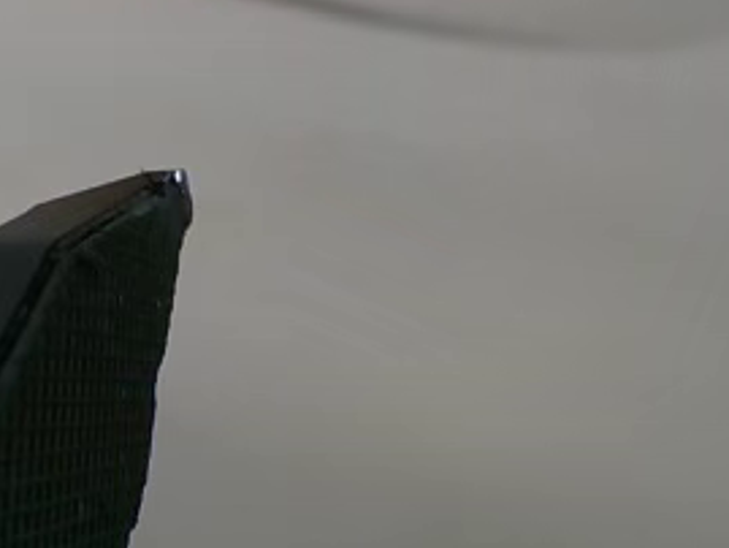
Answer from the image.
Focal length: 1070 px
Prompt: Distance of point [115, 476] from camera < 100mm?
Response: yes

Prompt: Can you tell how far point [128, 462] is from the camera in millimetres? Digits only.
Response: 88

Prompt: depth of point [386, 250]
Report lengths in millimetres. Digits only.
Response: 207

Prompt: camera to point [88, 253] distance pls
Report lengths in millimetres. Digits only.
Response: 81

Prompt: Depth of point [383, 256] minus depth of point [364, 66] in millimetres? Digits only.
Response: -44

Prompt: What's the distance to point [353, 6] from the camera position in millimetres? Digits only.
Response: 267

